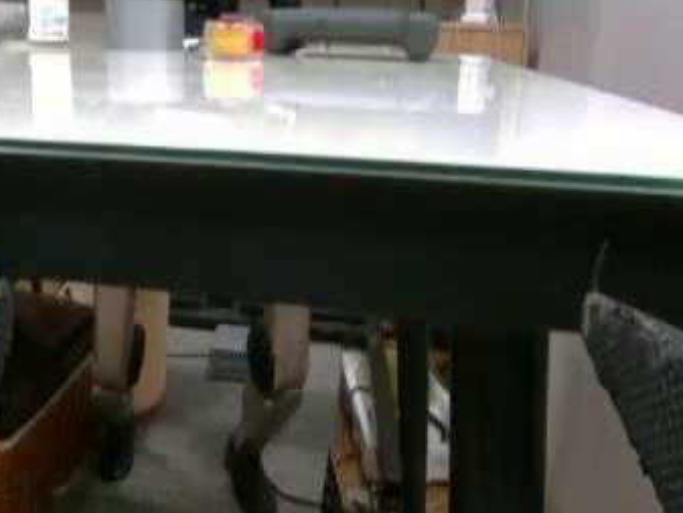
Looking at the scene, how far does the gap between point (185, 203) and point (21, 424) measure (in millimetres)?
1008

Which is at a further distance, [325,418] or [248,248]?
[325,418]

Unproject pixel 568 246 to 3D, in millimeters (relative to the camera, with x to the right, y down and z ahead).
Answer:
(73, -2, 231)

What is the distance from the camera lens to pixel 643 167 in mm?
235

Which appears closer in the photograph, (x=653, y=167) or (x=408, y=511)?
(x=653, y=167)

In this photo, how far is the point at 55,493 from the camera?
1.225 metres

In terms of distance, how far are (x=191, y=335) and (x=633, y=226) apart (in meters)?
1.821

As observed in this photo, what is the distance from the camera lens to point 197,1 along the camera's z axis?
3.561ft

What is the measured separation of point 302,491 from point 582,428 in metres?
0.532

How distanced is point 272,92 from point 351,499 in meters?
1.100

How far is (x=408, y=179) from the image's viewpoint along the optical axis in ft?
0.747

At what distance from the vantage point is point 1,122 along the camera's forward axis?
25.8 centimetres

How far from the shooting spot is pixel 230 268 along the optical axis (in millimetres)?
241

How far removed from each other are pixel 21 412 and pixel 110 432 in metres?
0.246

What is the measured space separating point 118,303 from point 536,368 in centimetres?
94.5

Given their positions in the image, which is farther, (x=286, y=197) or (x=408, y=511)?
(x=408, y=511)

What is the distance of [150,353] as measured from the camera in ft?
4.790

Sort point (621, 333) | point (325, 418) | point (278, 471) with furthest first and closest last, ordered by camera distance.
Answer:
point (325, 418), point (278, 471), point (621, 333)

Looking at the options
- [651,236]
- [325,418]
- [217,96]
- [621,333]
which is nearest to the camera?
[621,333]

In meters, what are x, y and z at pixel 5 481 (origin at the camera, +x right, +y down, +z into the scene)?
(-0.573, 0.288, 1.030)

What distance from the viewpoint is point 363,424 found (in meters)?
1.702

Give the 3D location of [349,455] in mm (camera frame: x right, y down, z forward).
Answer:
(15, 382, 1697)

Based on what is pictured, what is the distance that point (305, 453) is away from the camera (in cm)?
146.2
